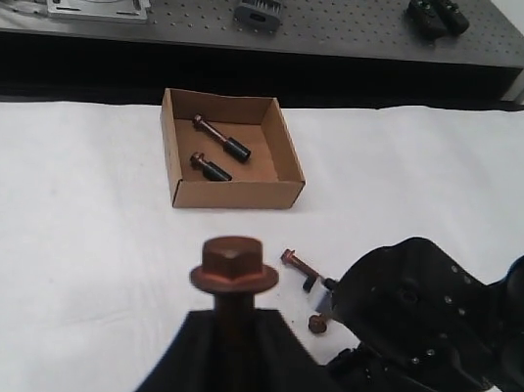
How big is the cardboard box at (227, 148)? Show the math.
Real size ≈ 15.9 cm
Edges: (164, 148), (293, 149)
Apparent size = √((293 - 164)² + (149 - 148)²) = 129 px
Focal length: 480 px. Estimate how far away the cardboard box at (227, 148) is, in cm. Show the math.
Depth = focal length × real size / apparent size = 480 × 15.9 / 129 = 59.2 cm
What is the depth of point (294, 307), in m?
0.516
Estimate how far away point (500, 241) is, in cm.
65.8
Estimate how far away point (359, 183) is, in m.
0.660
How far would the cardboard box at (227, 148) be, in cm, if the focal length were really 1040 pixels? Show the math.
Depth = focal length × real size / apparent size = 1040 × 15.9 / 129 = 128.2 cm
